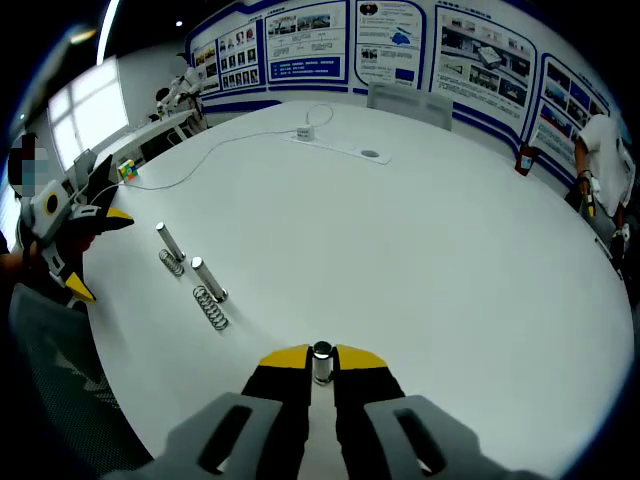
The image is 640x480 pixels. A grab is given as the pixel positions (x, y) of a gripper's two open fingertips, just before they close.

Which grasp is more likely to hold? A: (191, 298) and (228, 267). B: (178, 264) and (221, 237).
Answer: A

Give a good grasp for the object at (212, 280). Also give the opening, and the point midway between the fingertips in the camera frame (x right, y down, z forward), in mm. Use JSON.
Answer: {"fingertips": [[190, 273], [223, 303]], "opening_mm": 56, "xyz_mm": [-109, 38, 169]}

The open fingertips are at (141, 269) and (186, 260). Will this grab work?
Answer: No

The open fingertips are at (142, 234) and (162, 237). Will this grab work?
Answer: No

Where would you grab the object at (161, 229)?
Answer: [[155, 246], [182, 251]]

